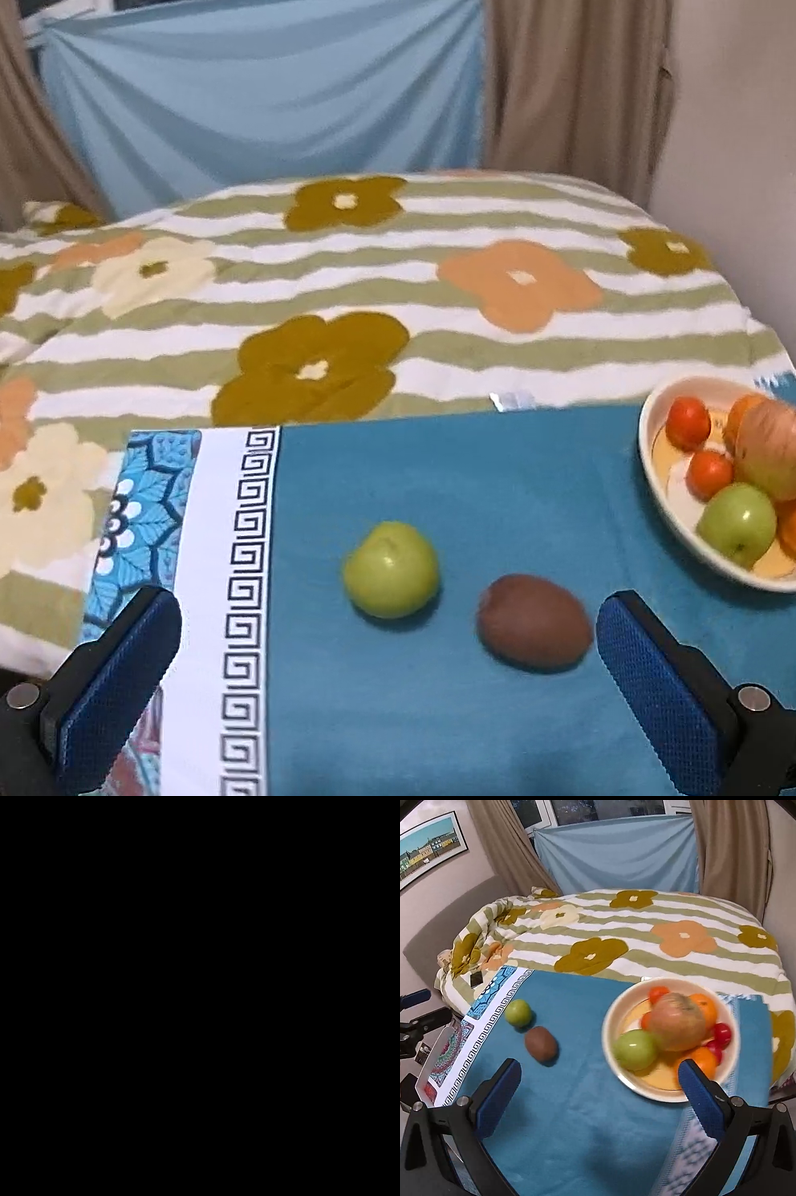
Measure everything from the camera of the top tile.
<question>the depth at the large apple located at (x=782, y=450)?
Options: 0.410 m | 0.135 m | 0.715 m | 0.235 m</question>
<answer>0.235 m</answer>
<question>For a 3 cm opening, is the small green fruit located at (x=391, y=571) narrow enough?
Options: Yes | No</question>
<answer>No</answer>
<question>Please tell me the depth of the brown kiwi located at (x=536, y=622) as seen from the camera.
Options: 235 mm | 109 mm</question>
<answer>235 mm</answer>
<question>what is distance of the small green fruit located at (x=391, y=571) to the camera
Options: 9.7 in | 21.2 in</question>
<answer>9.7 in</answer>
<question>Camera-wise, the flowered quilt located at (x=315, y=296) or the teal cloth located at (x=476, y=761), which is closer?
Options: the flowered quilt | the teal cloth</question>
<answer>the teal cloth</answer>
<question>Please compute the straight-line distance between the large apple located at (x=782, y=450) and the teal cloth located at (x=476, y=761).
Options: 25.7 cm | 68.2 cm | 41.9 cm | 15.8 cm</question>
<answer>25.7 cm</answer>
